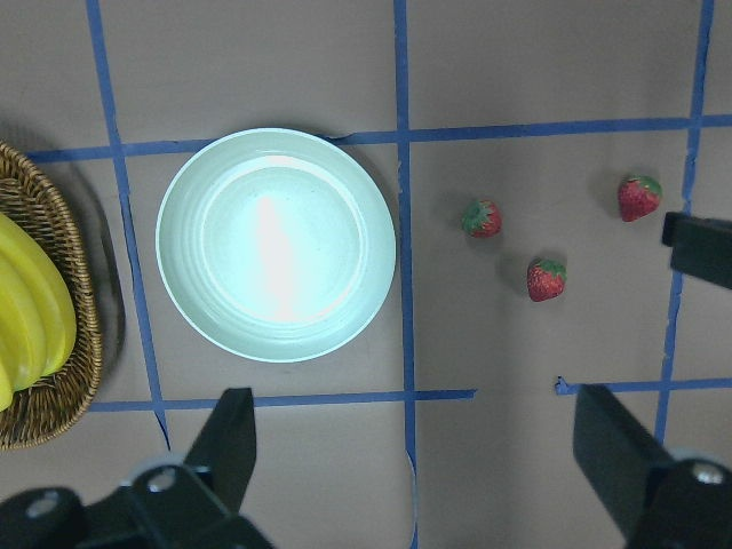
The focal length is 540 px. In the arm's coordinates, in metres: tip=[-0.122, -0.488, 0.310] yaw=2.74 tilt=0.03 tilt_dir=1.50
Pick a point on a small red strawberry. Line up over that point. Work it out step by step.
Small red strawberry: at (638, 195)
Where the gripper would land: (393, 236)
Error right in the picture ≈ 0.196 m
Error up in the picture ≈ 0.030 m
Picture right, in the arm's axes = (cos(yaw), sin(yaw)) = (cos(2.74), sin(2.74)) = (-0.920, 0.391)
Picture up, in the arm's axes = (-sin(yaw), cos(yaw)) = (-0.391, -0.920)
Move = error right * picture right + error up * picture up = 0.196 * (-0.920, 0.391) + 0.030 * (-0.391, -0.920) = (-0.192, 0.049) m
New position = tip + move = (-0.122, -0.488) + (-0.192, 0.049) = (-0.314, -0.439) m
Distance to move = sqrt((-0.192)^2 + 0.049^2) = 0.198 m
Lined up before moving (within 0.02 m)? 0.198 >= 0.02, so no
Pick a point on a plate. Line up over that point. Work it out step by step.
Plate: at (276, 245)
Where the gripper would land: (393, 236)
Error right in the picture ≈ -0.100 m
Error up in the picture ≈ -0.009 m
Picture right, in the arm's axes = (cos(yaw), sin(yaw)) = (cos(2.74), sin(2.74)) = (-0.920, 0.391)
Picture up, in the arm's axes = (-sin(yaw), cos(yaw)) = (-0.391, -0.920)
Move = error right * picture right + error up * picture up = -0.100 * (-0.920, 0.391) + (-0.009) * (-0.391, -0.920) = (0.096, -0.031) m
New position = tip + move = (-0.122, -0.488) + (0.096, -0.031) = (-0.026, -0.519) m
Distance to move = sqrt(0.096^2 + (-0.031)^2) = 0.101 m
Lined up before moving (within 0.02 m)? 0.101 >= 0.02, so no
